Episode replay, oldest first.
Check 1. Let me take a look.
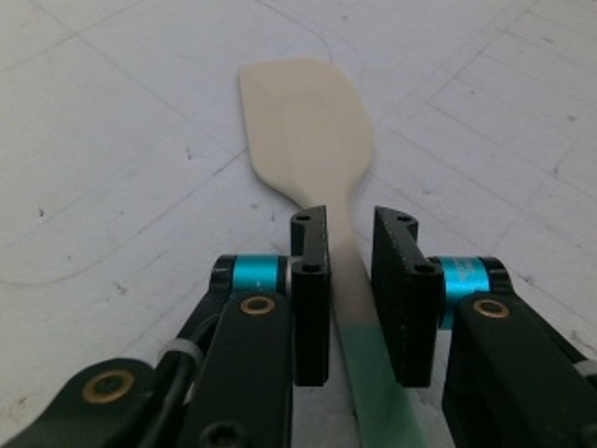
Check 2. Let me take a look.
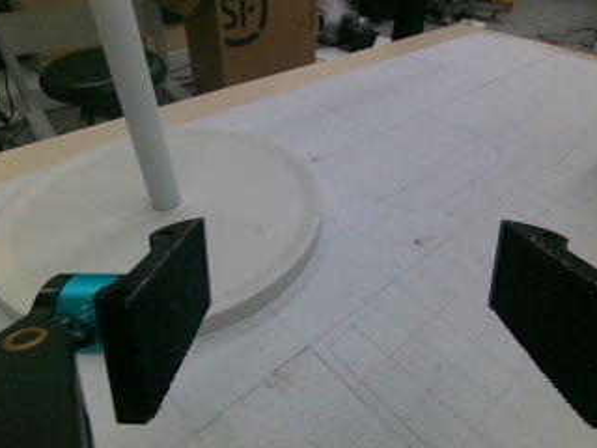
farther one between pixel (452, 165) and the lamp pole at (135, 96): pixel (452, 165)
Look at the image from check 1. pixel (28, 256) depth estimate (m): 0.118
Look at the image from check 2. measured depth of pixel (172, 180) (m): 0.260
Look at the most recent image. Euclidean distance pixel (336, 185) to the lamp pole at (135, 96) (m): 0.152
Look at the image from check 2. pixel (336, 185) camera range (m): 0.308
